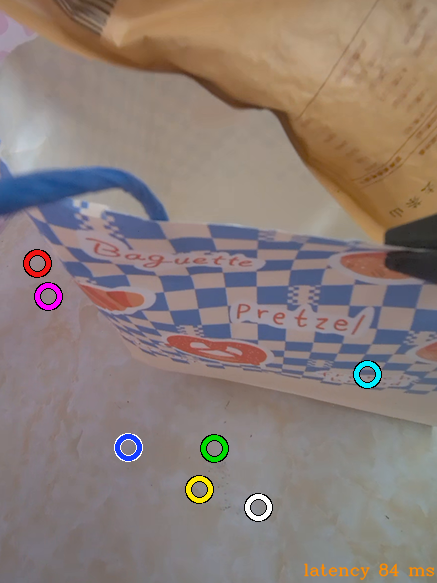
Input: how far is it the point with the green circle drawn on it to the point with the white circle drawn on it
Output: Looks like 59 millimeters.
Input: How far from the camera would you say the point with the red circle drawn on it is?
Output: Somewhere near 490 millimeters.
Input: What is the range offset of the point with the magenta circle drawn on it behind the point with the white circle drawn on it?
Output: Around 137 millimeters, I think.
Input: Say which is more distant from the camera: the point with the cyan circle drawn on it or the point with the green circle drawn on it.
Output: The point with the green circle drawn on it, I'd say.
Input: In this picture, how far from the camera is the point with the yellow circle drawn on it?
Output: I'd say 341 millimeters.
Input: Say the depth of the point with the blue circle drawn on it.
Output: Depth: 368 millimeters.
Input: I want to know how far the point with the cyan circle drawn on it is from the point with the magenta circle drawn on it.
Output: I get 408 millimeters.
